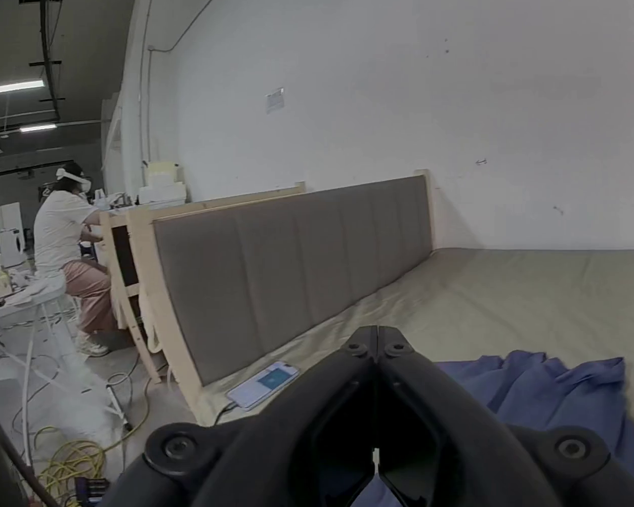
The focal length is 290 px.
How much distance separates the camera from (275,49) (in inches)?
69.10

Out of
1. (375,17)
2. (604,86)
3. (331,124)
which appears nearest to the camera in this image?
(604,86)

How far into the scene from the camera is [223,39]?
7.343 feet

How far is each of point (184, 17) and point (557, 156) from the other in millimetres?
4280

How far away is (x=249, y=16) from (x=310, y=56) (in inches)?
41.12

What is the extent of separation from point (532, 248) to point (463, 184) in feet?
1.41

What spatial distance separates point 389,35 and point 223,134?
184.1 centimetres

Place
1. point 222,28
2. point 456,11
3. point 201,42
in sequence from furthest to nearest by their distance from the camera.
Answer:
1. point 201,42
2. point 222,28
3. point 456,11

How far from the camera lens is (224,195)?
270.3 centimetres

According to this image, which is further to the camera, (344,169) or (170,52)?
(170,52)

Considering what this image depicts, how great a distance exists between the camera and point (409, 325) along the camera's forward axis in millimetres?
681

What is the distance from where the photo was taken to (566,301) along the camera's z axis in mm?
547

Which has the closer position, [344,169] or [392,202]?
[392,202]

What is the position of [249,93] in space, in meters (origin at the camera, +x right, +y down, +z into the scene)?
(-0.605, -1.265, 2.081)

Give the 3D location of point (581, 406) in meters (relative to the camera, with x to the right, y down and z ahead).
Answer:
(0.379, 0.267, 0.275)

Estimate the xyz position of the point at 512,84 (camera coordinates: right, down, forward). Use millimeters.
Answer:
(779, -679, 830)

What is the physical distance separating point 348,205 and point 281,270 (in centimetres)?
29.5

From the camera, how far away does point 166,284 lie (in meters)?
0.51

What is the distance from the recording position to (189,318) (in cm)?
53.6

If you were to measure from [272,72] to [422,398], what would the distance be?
224.6 cm

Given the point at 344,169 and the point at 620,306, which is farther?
the point at 344,169

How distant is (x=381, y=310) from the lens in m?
0.79

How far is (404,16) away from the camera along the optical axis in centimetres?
104.7
